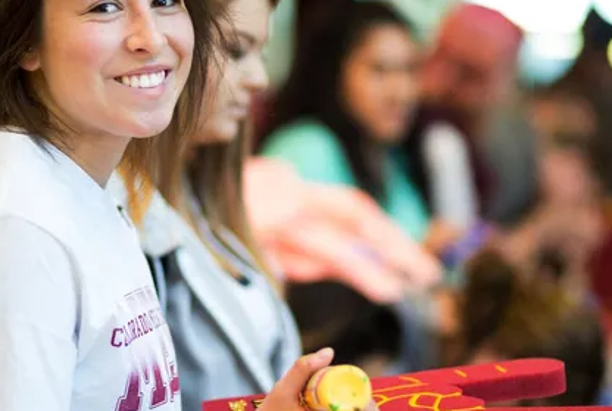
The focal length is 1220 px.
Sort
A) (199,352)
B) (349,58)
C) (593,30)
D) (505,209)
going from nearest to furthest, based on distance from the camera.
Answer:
(199,352) → (349,58) → (505,209) → (593,30)

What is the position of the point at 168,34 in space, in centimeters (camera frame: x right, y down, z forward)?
(-13, -16, 115)

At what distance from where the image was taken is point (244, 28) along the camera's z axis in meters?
1.69

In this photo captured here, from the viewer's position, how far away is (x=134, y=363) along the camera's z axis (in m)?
1.09

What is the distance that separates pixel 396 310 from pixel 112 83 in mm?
1630

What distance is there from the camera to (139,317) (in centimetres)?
111

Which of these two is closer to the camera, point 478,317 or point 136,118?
point 136,118

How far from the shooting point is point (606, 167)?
19.7 ft

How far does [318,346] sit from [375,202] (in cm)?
85

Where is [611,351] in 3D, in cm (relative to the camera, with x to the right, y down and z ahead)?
(82, 39, 329)

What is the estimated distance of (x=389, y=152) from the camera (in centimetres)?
358

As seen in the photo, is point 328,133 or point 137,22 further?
point 328,133

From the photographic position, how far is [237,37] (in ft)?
5.40

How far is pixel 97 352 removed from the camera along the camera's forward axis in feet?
3.46

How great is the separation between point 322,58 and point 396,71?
21 cm

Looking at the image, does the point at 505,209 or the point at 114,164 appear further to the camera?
the point at 505,209

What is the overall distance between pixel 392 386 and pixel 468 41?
330 cm

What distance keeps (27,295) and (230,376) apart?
634 mm

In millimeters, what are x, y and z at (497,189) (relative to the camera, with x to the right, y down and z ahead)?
(685, -58, 4364)

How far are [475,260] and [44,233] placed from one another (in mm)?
2084

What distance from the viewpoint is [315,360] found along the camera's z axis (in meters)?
0.98

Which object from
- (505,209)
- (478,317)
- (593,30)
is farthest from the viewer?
(593,30)

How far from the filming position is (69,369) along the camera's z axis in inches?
39.7
